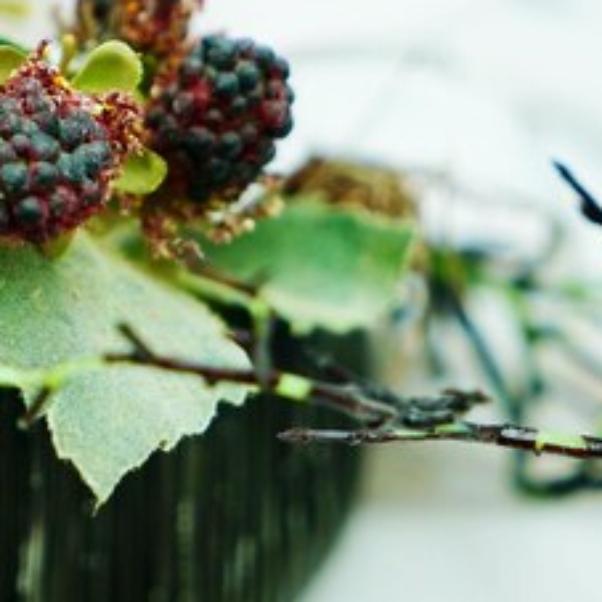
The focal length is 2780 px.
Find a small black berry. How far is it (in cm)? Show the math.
Position in the image: (218, 118)
Edge pixels: (189, 200), (247, 41)
Span in the image = √((247 − 189)² + (200 − 41)²) = 169 px
Actual span ≈ 1.8 cm
Depth = focal length × actual span / span in the image = 2780 × 1.8 / 169 = 29.6 cm
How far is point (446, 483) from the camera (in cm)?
43.6
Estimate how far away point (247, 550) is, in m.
0.365
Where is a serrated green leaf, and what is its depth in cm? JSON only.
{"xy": [94, 330], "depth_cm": 29.5}
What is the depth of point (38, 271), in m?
0.293
